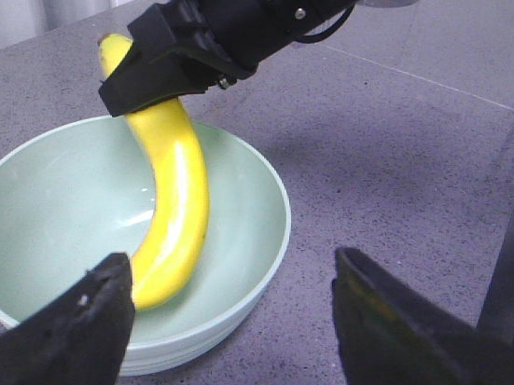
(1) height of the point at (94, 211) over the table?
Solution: ~1.2 inches.
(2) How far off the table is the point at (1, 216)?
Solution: ~2.8 inches.
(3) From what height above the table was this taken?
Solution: ~11.8 inches.
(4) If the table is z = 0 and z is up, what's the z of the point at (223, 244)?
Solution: ~1.2 inches.
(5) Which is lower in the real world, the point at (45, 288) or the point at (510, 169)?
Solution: The point at (510, 169).
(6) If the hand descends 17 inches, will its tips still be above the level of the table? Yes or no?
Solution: No.
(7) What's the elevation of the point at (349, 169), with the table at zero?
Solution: ~0.0 inches.
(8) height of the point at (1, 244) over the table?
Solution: ~2.5 inches.
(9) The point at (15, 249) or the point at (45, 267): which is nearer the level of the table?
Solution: The point at (45, 267).
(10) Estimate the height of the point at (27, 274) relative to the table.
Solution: ~1.5 inches.
